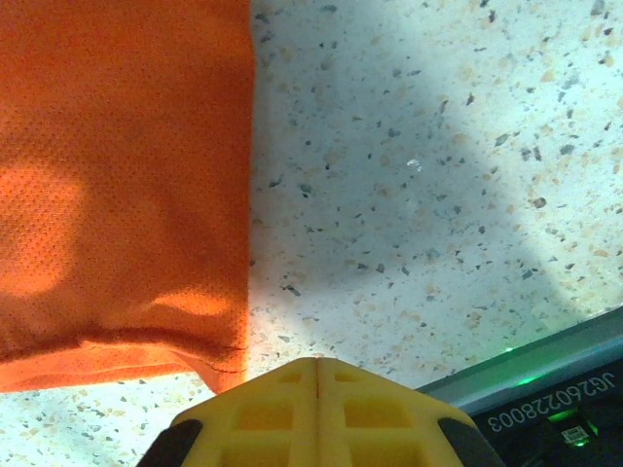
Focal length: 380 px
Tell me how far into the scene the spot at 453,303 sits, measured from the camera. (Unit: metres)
Maybe 0.119 meters.
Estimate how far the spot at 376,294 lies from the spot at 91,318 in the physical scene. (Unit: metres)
Somewhere around 0.082 meters.
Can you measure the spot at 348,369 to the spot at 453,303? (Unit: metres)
~0.052 meters
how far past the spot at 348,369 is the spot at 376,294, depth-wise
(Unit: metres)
Roughly 0.032 meters farther from the camera.
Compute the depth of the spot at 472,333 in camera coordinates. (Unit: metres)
Roughly 0.125 meters.
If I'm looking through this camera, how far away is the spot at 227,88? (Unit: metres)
Estimated at 0.084 meters.
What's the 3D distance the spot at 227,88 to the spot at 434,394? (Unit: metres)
Around 0.118 meters, point to point.
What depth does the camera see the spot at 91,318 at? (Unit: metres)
Approximately 0.107 meters.
